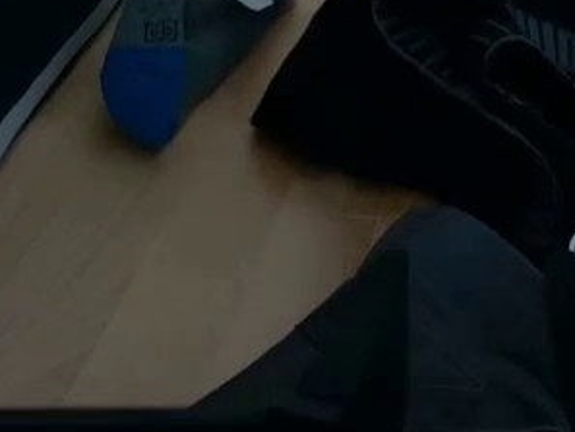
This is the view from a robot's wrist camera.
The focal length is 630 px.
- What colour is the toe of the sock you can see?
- Deep blue
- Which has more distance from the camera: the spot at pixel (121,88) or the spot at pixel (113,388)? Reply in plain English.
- It would be the spot at pixel (121,88).
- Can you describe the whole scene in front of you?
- I'm looking at a dimly lit, light-brown wooden-looking surface with dark fabric items spread around it. A sock lies near the top left, with black fabric at the upper right and a dark grey piece of cloth at the lower right. A dark edge also runs along the bottom of my view.
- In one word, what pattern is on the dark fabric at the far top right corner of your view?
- Stripes
